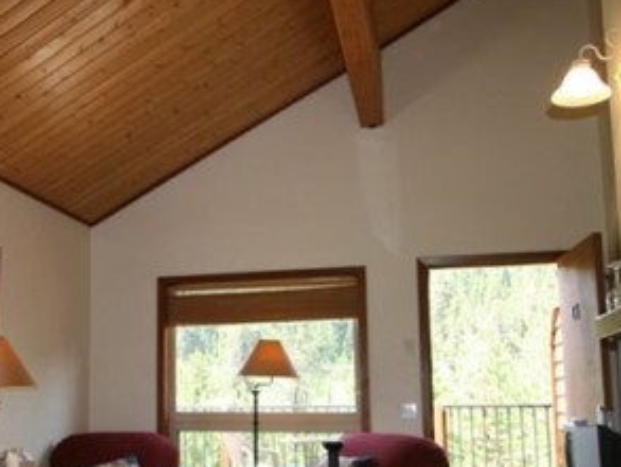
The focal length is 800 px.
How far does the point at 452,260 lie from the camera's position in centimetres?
596

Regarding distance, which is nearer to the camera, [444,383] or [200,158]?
[200,158]

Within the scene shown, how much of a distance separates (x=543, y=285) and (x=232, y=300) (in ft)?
11.8

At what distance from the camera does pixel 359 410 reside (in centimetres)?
588

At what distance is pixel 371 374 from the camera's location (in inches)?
231

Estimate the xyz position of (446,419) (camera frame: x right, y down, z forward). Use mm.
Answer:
(1219, 1761, 7700)

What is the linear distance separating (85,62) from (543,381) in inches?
217

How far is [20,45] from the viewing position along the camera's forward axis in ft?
13.2

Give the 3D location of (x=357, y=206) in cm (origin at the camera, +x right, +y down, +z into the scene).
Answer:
(30, -18, 612)

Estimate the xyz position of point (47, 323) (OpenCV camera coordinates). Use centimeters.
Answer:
(-193, 66, 555)

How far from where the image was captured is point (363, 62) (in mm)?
5125

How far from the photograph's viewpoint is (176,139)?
5.83 m

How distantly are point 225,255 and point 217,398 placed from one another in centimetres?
111

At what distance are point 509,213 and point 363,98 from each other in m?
1.32

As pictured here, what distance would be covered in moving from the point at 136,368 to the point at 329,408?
5.03 feet

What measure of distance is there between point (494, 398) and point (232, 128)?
384 cm

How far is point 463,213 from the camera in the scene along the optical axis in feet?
19.7

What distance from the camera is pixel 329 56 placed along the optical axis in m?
5.98

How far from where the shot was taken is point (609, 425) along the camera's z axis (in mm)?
4730
